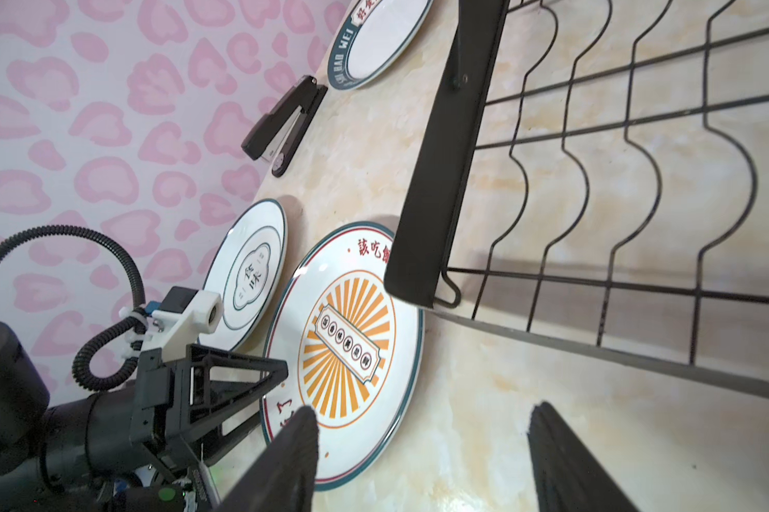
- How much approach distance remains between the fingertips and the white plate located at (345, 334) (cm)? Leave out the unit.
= 17.6
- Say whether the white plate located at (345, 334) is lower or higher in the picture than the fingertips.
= higher
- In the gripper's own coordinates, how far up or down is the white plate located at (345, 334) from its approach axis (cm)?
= 13.1 down
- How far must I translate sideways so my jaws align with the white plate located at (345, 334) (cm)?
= 6.3 to the left
